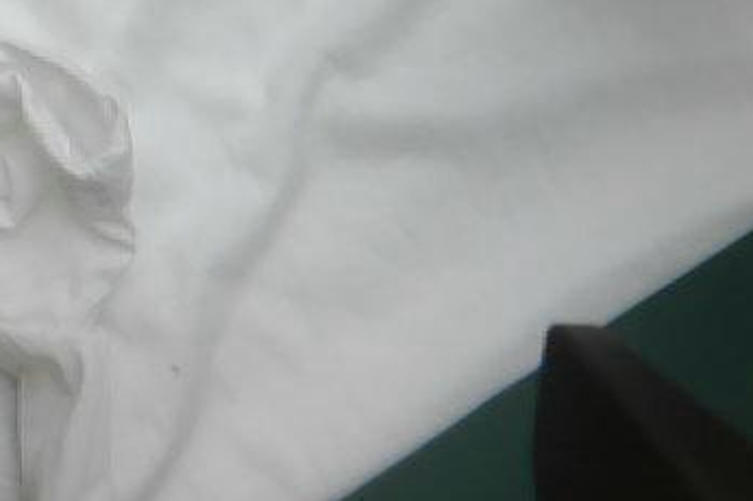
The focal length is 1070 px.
1. Along the tool's pointing axis, how far past the tip is the crumpled sleeve seen at x=33, y=186? Report lengths in cm. Tell me briefly.
Looks like 18.7 centimeters.
2. need to line the fingers up with the crumpled sleeve seen at x=33, y=186, which way, left or right? Tell me briefly.
Hmm, left.
